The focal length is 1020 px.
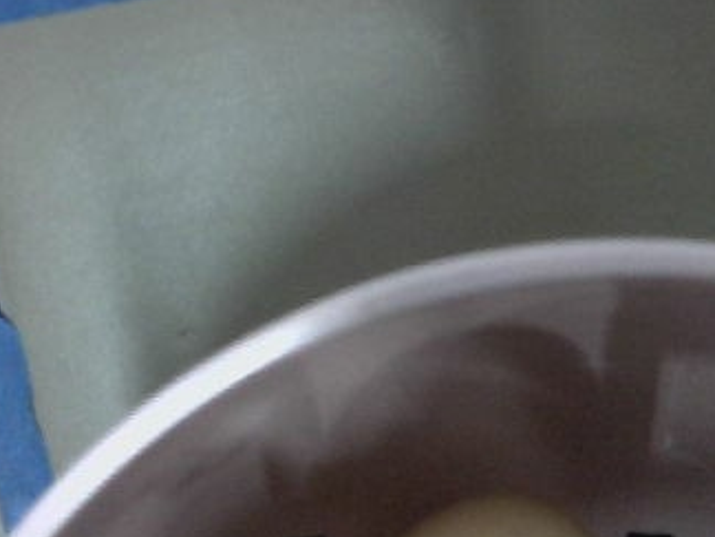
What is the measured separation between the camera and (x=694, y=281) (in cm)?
15.9

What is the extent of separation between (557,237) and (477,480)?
0.04m

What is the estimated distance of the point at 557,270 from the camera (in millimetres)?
160

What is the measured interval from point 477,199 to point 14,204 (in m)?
0.07

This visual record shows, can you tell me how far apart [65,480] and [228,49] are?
0.07 m

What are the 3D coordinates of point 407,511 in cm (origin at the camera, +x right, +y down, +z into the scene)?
(0.8, 3.7, 15.9)

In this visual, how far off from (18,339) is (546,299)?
0.09 metres

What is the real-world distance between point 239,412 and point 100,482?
0.088ft

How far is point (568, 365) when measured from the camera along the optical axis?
160 mm

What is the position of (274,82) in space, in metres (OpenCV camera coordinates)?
(-0.013, -0.029, 0.159)

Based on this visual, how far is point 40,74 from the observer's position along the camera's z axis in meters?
0.16

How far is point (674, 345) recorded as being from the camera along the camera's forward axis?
15.9cm

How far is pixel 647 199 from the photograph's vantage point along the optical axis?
160mm

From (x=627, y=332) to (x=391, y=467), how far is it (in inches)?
1.67

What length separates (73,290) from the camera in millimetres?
166

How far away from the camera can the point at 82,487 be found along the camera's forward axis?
0.17 m

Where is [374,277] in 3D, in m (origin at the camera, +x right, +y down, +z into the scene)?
(0.003, 0.001, 0.164)

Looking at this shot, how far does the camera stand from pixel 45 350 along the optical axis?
0.17 metres
